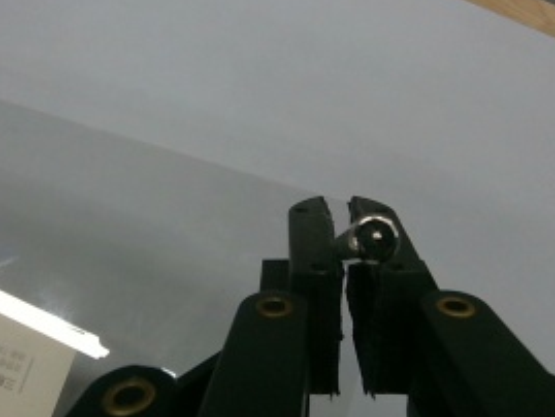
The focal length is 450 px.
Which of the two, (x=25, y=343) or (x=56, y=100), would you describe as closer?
(x=25, y=343)

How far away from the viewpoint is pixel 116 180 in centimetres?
21.4

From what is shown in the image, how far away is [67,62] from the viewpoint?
23.9cm

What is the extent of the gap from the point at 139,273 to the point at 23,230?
0.055 metres

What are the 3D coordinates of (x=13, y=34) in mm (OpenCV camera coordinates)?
(-140, -93, 244)

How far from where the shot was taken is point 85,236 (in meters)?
0.202

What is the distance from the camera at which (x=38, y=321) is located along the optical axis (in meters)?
0.187

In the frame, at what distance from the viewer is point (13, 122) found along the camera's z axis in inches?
8.77

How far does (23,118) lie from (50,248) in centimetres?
7.1

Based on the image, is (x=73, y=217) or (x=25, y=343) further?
(x=73, y=217)

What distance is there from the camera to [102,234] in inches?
7.97

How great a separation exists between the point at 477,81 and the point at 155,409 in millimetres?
258

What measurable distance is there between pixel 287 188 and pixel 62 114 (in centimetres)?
11.8

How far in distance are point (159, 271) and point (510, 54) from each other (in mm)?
236

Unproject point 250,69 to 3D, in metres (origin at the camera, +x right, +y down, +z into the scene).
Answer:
(-0.014, -0.076, 0.245)

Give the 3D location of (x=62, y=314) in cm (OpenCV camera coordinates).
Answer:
(-8.8, 4.4, 18.8)

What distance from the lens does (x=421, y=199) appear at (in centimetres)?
22.1

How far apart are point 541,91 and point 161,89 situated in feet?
0.708

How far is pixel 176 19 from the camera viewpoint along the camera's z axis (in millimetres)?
255

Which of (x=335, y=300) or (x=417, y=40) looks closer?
(x=335, y=300)

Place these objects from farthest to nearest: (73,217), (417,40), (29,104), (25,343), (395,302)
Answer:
(417,40) → (29,104) → (73,217) → (25,343) → (395,302)

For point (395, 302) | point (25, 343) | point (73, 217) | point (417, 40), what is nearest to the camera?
point (395, 302)

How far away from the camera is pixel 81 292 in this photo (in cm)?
19.2
